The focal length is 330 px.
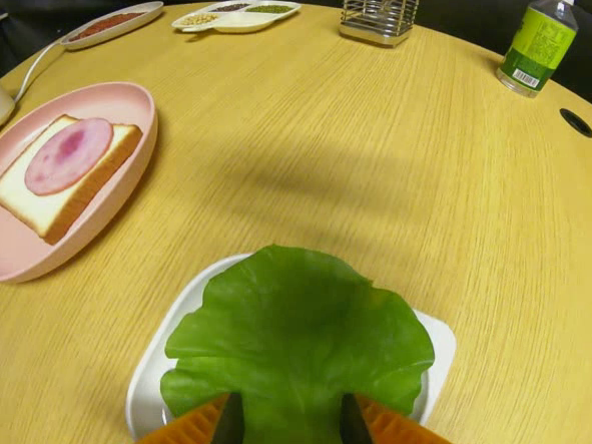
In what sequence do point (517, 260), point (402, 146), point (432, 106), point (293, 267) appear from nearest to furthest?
point (293, 267) → point (517, 260) → point (402, 146) → point (432, 106)

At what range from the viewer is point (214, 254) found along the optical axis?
0.193 m

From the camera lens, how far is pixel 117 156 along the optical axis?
0.689ft

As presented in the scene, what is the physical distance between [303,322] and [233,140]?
168 mm

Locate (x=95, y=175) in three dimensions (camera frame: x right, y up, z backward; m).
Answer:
(-0.139, 0.043, -0.200)

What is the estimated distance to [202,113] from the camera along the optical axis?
0.263 m

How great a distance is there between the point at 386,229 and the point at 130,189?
169 millimetres

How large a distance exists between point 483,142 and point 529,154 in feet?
0.173

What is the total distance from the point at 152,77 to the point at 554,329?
0.449 metres

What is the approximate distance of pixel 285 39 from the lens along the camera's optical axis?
34.8 centimetres

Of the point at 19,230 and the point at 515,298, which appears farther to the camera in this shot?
the point at 19,230

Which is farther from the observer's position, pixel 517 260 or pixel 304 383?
pixel 517 260

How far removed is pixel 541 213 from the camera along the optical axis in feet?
0.681

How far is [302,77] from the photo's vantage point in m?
0.292

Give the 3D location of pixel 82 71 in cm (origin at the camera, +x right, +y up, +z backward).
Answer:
(-29.8, 26.6, -34.8)

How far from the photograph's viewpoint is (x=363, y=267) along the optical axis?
0.185 metres

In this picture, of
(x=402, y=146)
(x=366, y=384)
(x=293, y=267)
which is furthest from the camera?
(x=402, y=146)

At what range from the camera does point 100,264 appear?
191mm

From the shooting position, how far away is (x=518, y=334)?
6.28 inches

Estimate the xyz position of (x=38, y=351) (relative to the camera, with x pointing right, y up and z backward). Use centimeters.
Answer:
(-18.0, -9.1, -15.7)

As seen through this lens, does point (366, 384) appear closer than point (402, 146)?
Yes

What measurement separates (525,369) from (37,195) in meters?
0.364
